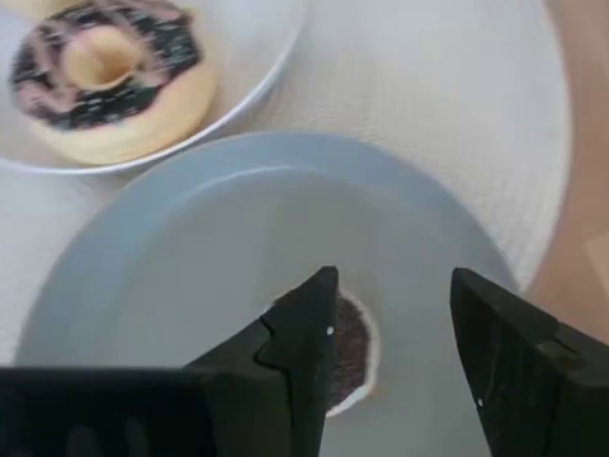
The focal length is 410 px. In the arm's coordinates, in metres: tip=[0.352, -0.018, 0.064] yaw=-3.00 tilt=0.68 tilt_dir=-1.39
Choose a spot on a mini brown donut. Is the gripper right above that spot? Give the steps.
Mini brown donut: at (352, 352)
Going straight down, the gripper lands at: (385, 321)
Gap right in the picture: about -0.014 m
Gap up in the picture: about -0.013 m
Picture right, in the arm's axes = (cos(yaw), sin(yaw)) = (cos(-3.00), sin(-3.00)) = (-0.990, -0.141)
Picture up, in the arm's axes = (-sin(yaw), cos(yaw)) = (0.141, -0.990)
Move = gap right * picture right + gap up * picture up = -0.014 * (-0.990, -0.141) + (-0.013) * (0.141, -0.990) = (0.012, 0.015) m
New position = tip + move = (0.352, -0.018) + (0.012, 0.015) = (0.364, -0.003) m
Distance to move = sqrt(0.012^2 + 0.015^2) = 0.019 m
Lined up (within 0.02 m)? 0.019 < 0.02, so yes
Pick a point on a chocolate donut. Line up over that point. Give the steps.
Chocolate donut: at (102, 70)
Going straight down, the gripper lands at: (385, 321)
Gap right in the picture: about -0.121 m
Gap up in the picture: about 0.101 m
Picture right, in the arm's axes = (cos(yaw), sin(yaw)) = (cos(-3.00), sin(-3.00)) = (-0.990, -0.141)
Picture up, in the arm's axes = (-sin(yaw), cos(yaw)) = (0.141, -0.990)
Move = gap right * picture right + gap up * picture up = -0.121 * (-0.990, -0.141) + 0.101 * (0.141, -0.990) = (0.134, -0.083) m
New position = tip + move = (0.352, -0.018) + (0.134, -0.083) = (0.486, -0.101) m
Distance to move = sqrt(0.134^2 + (-0.083)^2) = 0.158 m
Lined up before the move (within 0.02 m)? 0.158 >= 0.02, so no
